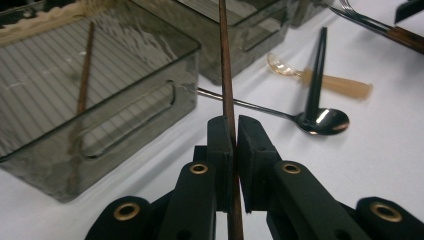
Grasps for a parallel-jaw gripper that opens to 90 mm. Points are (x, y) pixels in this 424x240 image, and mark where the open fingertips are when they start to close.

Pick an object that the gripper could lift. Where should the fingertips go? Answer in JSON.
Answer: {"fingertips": [[292, 84], [330, 93]]}

